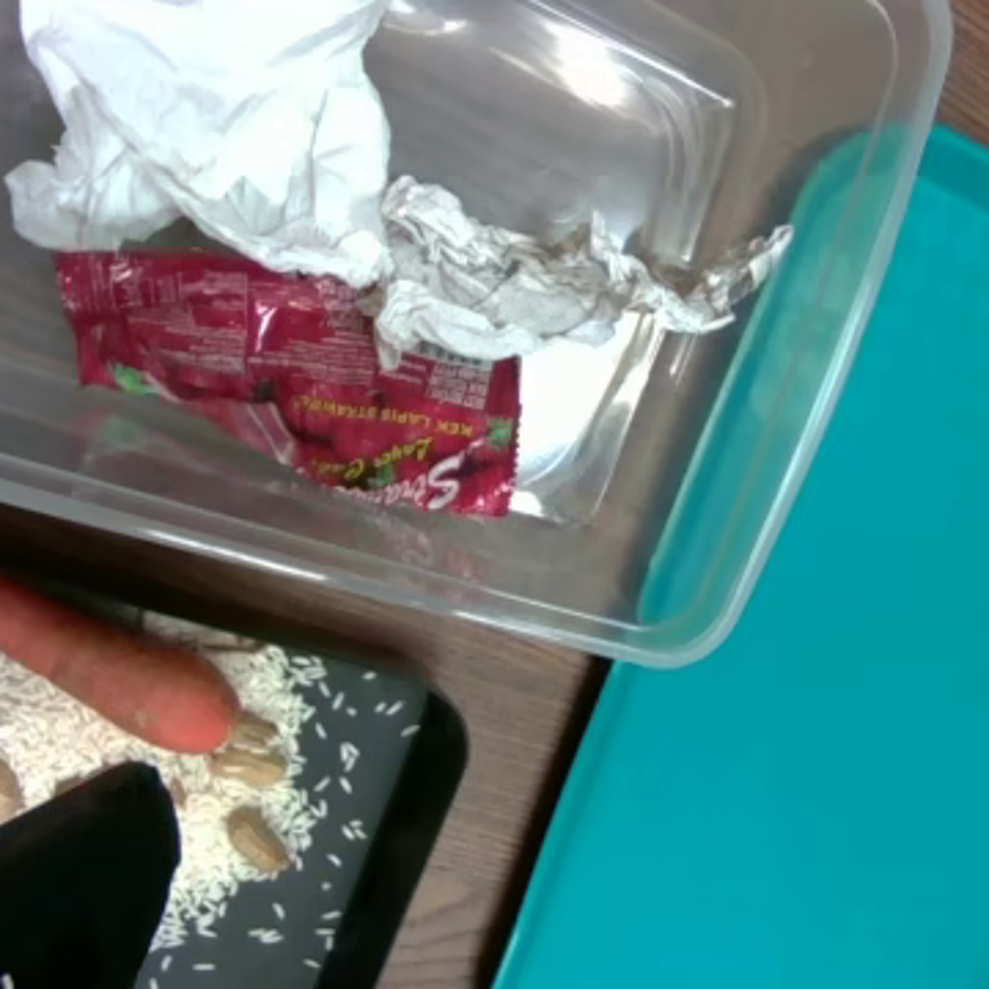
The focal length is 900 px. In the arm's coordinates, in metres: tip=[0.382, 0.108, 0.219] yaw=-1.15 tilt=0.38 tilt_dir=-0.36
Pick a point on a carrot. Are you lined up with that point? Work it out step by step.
Carrot: at (144, 682)
Going straight down, the gripper lands at: (433, 499)
Offset right in the picture ~ -0.086 m
Offset up in the picture ~ -0.057 m
Picture right, in the arm's axes = (cos(yaw), sin(yaw)) = (cos(-1.15), sin(-1.15)) = (0.408, -0.913)
Picture up, in the arm's axes = (-sin(yaw), cos(yaw)) = (0.913, 0.408)
Move = offset right * picture right + offset up * picture up = -0.086 * (0.408, -0.913) + (-0.057) * (0.913, 0.408) = (-0.087, 0.055) m
Target = tip + move = (0.382, 0.108) + (-0.087, 0.055) = (0.295, 0.163) m
Length of the move = sqrt((-0.087)**2 + 0.055**2) = 0.103 m
Lined up (within 0.02 m)? 0.103 >= 0.02, so no
